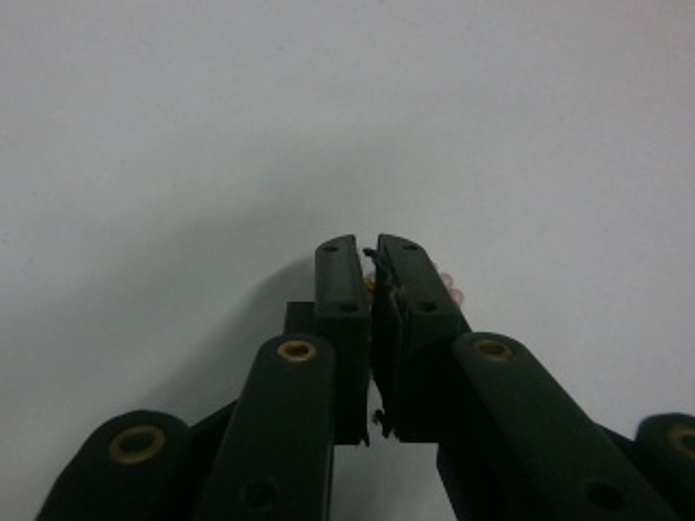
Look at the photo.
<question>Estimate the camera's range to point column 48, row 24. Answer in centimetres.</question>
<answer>13.3 cm</answer>
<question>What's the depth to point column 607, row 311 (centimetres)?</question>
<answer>12.3 cm</answer>
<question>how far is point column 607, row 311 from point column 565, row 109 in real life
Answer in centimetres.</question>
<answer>6.3 cm</answer>
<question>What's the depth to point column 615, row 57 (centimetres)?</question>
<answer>15.6 cm</answer>
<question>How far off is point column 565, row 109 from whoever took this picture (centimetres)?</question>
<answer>14.6 cm</answer>
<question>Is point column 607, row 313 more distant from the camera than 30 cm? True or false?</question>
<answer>false</answer>
